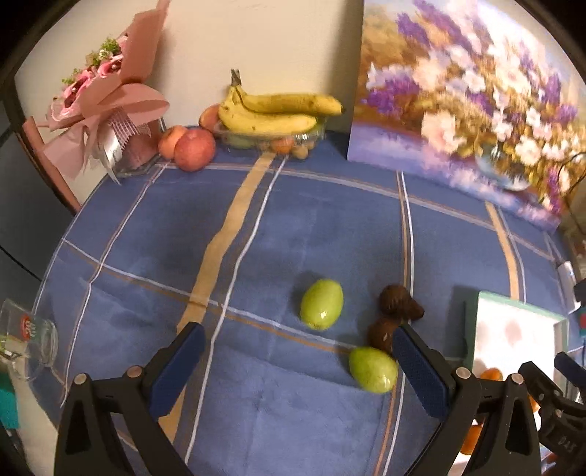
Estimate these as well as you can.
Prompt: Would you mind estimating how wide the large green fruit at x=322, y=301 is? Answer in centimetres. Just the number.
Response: 3.8

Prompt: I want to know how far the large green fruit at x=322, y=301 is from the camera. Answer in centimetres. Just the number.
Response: 20.0

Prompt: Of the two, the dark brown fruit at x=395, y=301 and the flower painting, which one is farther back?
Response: flower painting

